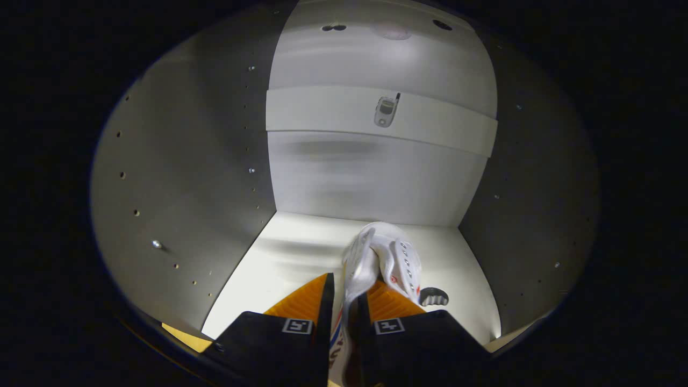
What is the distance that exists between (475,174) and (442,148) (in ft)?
0.252

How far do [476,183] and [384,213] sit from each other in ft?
0.529

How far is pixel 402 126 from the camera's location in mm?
187

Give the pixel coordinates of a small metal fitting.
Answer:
[433, 294]

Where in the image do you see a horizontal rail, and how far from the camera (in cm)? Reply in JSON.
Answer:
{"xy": [322, 115], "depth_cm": 18.6}

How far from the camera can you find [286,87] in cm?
16.6

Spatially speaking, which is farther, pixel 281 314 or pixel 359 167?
pixel 359 167

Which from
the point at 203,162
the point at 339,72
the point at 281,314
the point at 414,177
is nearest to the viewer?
the point at 281,314

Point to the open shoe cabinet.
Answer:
(183, 177)

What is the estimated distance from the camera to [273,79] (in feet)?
0.521

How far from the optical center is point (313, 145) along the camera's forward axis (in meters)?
0.209

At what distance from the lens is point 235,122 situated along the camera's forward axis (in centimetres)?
13.9

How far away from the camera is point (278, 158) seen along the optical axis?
0.728ft

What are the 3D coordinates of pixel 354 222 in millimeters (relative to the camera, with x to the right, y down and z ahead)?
(10, 37, 262)

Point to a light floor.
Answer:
(290, 258)

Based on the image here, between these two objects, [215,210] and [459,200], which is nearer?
[215,210]

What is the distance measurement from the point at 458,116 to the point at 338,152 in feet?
0.558

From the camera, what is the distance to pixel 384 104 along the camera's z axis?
0.174 metres

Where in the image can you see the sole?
[362,270]

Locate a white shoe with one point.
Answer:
[384, 252]

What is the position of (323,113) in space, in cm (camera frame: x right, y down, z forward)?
(-2.8, -11.9, 18.5)

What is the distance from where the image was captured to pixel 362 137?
20.0cm

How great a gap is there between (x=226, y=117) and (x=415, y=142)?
217mm
